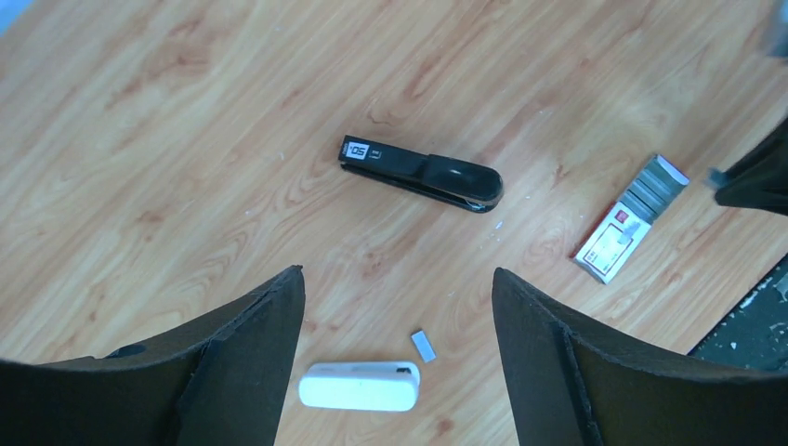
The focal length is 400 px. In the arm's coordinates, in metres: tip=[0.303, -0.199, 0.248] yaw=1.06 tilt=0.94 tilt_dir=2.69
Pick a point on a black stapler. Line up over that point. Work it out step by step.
Black stapler: at (450, 180)
Spot straight below the gripper: (415, 257)
Error right in the picture ≈ 0.029 m
Error up in the picture ≈ 0.063 m
Picture right, in the arm's axes = (cos(yaw), sin(yaw)) = (cos(1.06), sin(1.06)) = (0.489, 0.872)
Picture up, in the arm's axes = (-sin(yaw), cos(yaw)) = (-0.872, 0.489)
Move = error right × picture right + error up × picture up = 0.029 × (0.489, 0.872) + 0.063 × (-0.872, 0.489) = (-0.041, 0.056) m
New position = tip + move = (0.303, -0.199) + (-0.041, 0.056) = (0.262, -0.143) m
Distance to move = √((-0.041)² + 0.056²) = 0.069 m
Lined up before moving (within 0.02 m)? 0.069 ≥ 0.02, so no
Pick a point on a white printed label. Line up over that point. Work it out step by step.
White printed label: at (357, 149)
Spot straight below the gripper: (415, 257)
Error right in the picture ≈ -0.051 m
Error up in the picture ≈ 0.094 m
Picture right, in the arm's axes = (cos(yaw), sin(yaw)) = (cos(1.06), sin(1.06)) = (0.489, 0.872)
Picture up, in the arm's axes = (-sin(yaw), cos(yaw)) = (-0.872, 0.489)
Move = error right × picture right + error up × picture up = -0.051 × (0.489, 0.872) + 0.094 × (-0.872, 0.489) = (-0.107, 0.001) m
New position = tip + move = (0.303, -0.199) + (-0.107, 0.001) = (0.196, -0.198) m
Distance to move = √((-0.107)² + 0.001²) = 0.107 m
Lined up before moving (within 0.02 m)? 0.107 ≥ 0.02, so no
